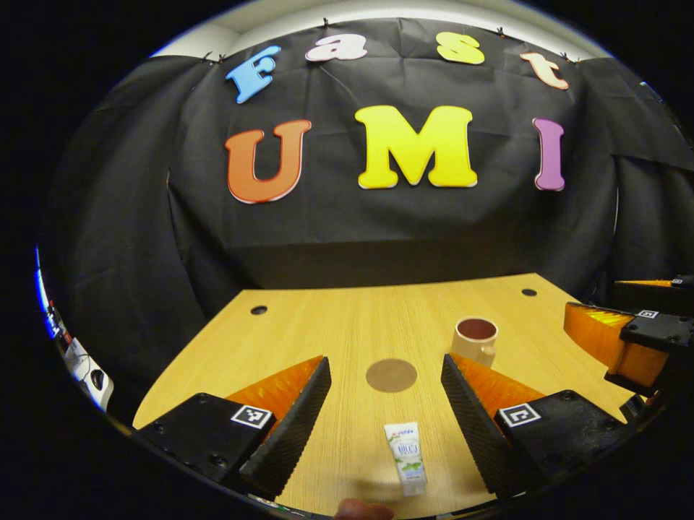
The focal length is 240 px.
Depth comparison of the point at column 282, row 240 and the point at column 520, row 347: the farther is the point at column 282, row 240.
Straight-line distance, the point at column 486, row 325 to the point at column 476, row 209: 42.4 cm.
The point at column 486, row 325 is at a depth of 31.7 cm.
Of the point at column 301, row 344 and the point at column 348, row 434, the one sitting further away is the point at column 301, row 344.
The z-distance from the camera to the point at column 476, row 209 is 58.5 cm.
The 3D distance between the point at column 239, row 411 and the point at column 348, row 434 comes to 26.3 cm.
